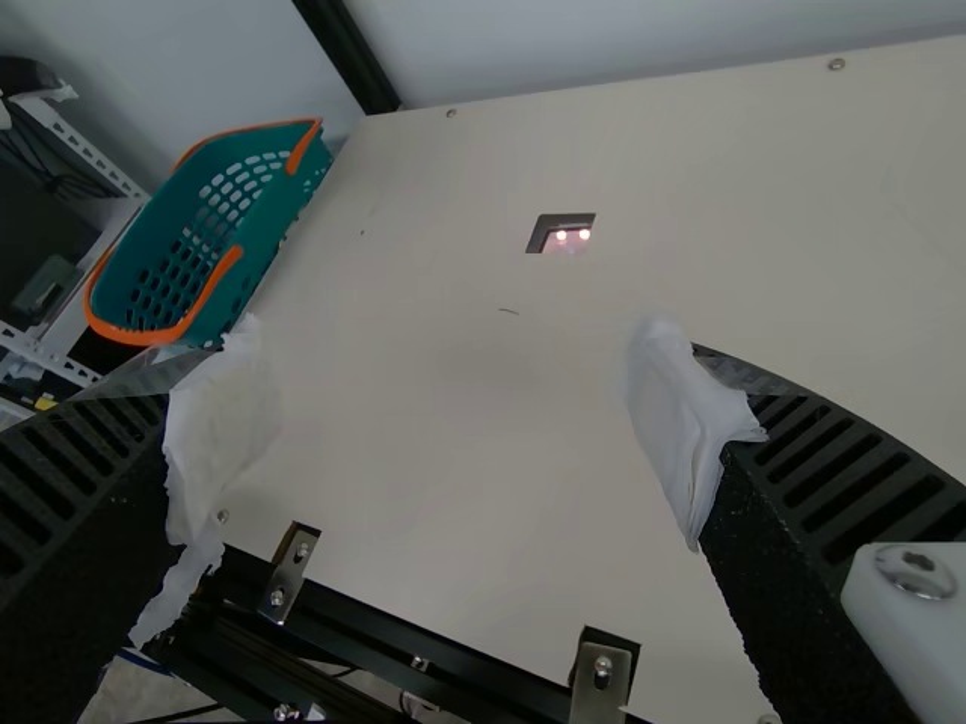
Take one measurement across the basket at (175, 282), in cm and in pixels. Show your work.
Actual size ≈ 39.5 cm
Edges: (127, 343), (304, 120)
Size in pixels = √((304 − 127)² + (343 − 120)²) = 285 px
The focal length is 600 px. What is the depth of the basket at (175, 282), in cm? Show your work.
Depth = focal length × actual size / size in pixels = 600 × 39.5 / 285 = 83.2 cm
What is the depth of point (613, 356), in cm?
49.2
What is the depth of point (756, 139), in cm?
54.6
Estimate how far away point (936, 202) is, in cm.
44.5
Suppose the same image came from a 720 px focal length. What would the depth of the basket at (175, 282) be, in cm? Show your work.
Depth = focal length × actual size / size in pixels = 720 × 39.5 / 285 = 99.8 cm
